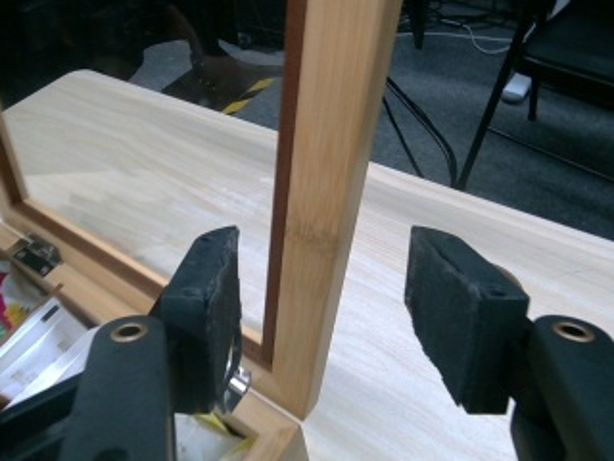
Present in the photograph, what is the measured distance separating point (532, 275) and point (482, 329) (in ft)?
0.854

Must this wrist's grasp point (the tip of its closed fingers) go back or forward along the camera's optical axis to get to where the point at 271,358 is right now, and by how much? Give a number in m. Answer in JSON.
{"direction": "forward", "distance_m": 0.054}

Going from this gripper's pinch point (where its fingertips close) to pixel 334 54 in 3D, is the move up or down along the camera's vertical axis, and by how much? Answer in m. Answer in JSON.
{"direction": "up", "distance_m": 0.047}

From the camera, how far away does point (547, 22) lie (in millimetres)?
974

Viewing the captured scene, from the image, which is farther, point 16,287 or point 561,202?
point 561,202

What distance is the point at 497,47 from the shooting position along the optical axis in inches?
67.17

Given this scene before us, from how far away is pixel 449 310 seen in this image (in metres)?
0.080

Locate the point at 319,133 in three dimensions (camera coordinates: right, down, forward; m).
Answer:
(0.003, -0.025, 0.108)

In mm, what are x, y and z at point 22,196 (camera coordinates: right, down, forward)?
(-170, -20, 239)

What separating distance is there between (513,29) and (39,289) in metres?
2.055

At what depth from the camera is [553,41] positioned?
91.4 centimetres

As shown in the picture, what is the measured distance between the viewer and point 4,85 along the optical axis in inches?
7.61

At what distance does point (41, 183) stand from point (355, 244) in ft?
0.698

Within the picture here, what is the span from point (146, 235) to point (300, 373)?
0.096 meters

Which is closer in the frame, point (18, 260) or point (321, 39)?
point (321, 39)

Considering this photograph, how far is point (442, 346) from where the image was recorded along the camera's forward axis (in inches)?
3.24

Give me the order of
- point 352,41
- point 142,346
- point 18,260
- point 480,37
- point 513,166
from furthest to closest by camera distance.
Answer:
point 480,37, point 513,166, point 18,260, point 352,41, point 142,346

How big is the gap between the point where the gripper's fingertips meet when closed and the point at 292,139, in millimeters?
32

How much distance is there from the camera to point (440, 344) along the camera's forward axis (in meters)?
0.083

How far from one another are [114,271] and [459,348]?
18.2cm

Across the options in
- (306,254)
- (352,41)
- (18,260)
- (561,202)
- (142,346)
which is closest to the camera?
(142,346)

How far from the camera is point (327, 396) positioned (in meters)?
0.251

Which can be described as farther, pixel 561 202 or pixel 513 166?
pixel 513 166

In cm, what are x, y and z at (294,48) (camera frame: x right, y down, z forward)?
(-0.3, -4.4, 10.1)

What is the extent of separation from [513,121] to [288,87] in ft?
4.950

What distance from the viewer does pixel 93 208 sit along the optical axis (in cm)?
20.6

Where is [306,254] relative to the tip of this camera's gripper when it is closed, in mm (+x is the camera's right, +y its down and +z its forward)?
(-4, 1, 17)
